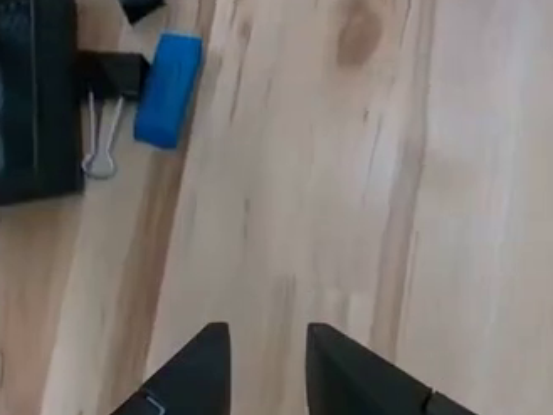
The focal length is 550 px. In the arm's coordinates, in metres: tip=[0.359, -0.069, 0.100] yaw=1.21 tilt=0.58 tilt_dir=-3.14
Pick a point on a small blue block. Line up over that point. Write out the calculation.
Small blue block: at (177, 61)
Spot straight below the gripper: (319, 355)
Error right in the image ≈ -0.056 m
Error up in the image ≈ 0.129 m
Image right, in the arm's axes = (cos(yaw), sin(yaw)) = (cos(1.21), sin(1.21)) = (0.353, 0.936)
Image up, in the arm's axes = (-sin(yaw), cos(yaw)) = (-0.936, 0.353)
Move = error right × image right + error up × image up = -0.056 × (0.353, 0.936) + 0.129 × (-0.936, 0.353) = (-0.141, -0.007) m
New position = tip + move = (0.359, -0.069) + (-0.141, -0.007) = (0.218, -0.076) m
Length of the move = √((-0.141)² + (-0.007)²) = 0.141 m
Already lined up (within 0.02 m)? 0.141 ≥ 0.02, so no
